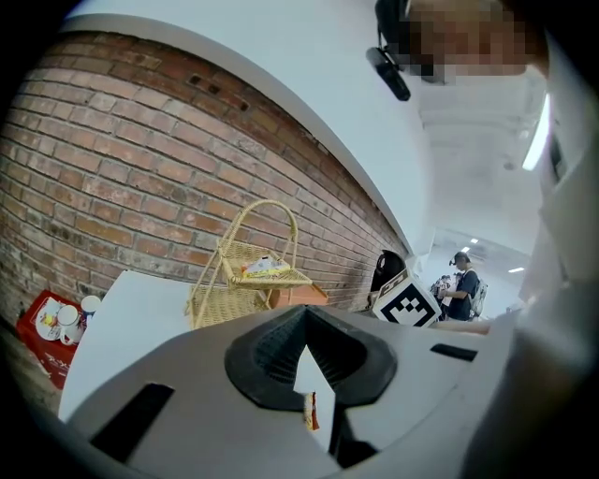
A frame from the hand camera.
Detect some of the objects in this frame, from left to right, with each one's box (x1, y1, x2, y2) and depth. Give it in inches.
- two-tier wicker basket: [186, 200, 312, 329], 14.6 in
- yellow snack packet: [241, 255, 290, 278], 8.7 in
- orange box: [270, 284, 329, 308], 23.0 in

